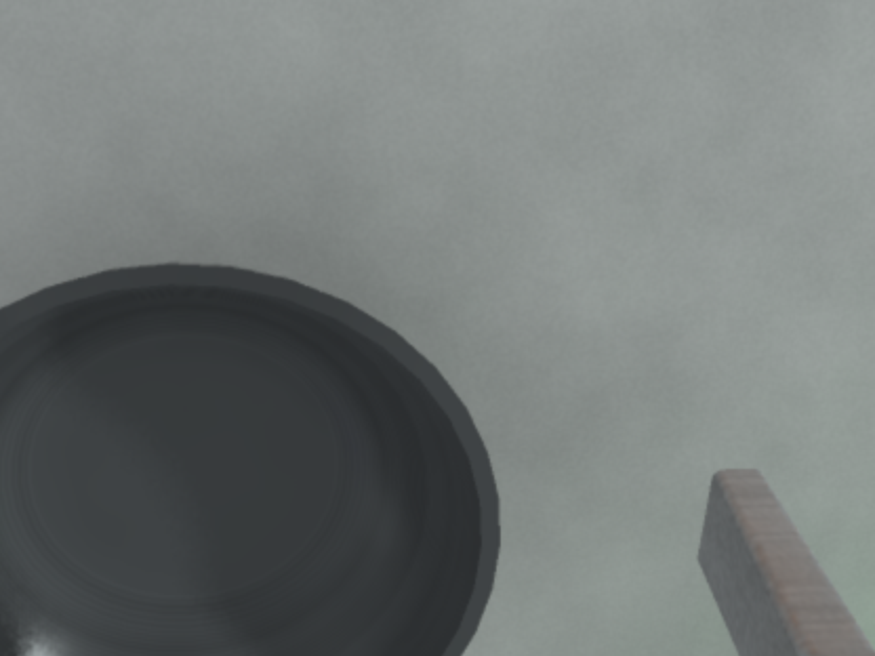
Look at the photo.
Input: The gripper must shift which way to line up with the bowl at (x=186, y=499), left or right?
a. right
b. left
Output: b.
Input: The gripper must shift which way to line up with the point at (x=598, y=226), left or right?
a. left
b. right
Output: b.
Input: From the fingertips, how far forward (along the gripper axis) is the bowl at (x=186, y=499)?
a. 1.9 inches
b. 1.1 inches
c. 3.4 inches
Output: a.
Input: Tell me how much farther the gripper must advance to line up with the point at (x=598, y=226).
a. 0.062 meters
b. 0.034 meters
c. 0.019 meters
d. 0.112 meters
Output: a.
